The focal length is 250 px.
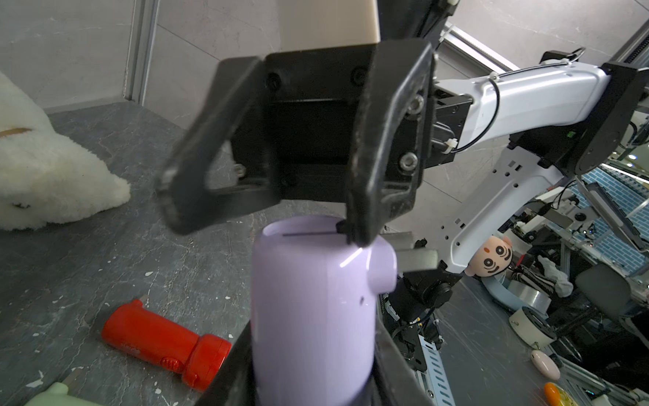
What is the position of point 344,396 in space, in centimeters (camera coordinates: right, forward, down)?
(0.5, 6.8, 4.8)

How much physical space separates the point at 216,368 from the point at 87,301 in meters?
0.16

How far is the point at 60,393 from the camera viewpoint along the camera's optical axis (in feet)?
0.66

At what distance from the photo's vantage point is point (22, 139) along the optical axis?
0.25 meters

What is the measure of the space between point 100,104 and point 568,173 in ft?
2.92

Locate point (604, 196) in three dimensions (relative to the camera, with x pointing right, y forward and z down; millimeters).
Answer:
(642, 593, -15)

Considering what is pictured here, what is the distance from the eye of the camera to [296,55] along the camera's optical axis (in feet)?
0.33

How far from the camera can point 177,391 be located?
25.2 centimetres

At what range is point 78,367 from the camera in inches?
8.88

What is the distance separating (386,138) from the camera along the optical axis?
0.07 metres

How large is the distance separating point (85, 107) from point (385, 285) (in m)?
0.72

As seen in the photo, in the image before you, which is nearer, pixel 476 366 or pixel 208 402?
pixel 208 402

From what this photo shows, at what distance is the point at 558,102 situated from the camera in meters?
0.28

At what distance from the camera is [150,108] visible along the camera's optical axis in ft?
2.27

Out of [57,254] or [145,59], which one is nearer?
[57,254]

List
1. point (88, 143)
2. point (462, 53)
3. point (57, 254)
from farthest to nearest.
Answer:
point (462, 53) > point (88, 143) > point (57, 254)

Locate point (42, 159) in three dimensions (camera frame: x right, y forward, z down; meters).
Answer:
(-0.303, 0.249, -0.044)

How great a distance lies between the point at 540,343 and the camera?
672mm

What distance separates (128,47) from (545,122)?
85.6 centimetres

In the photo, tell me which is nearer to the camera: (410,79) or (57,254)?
(410,79)

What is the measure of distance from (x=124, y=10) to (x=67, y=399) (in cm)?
71.1

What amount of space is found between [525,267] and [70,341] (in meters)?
1.07

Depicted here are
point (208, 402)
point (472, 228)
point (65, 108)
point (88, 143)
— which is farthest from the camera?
point (65, 108)
